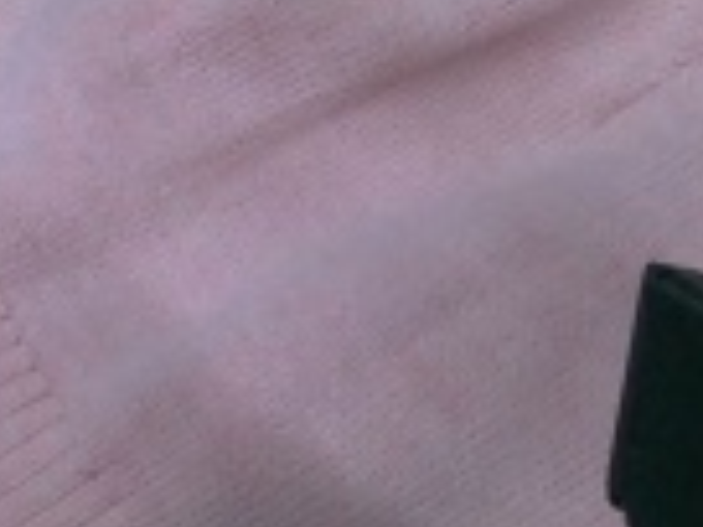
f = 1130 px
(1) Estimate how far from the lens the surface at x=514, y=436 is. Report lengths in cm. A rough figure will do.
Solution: 17 cm or so.
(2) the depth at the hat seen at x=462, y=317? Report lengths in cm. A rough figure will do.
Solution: Its depth is about 17 cm.
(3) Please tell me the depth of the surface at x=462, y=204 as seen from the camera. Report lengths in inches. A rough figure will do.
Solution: Close to 7 in.
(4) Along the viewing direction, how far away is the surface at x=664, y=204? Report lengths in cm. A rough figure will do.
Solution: I'd estimate 18 cm.
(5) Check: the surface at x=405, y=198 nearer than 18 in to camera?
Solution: Yes.
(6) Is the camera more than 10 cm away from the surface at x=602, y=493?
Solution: Yes.
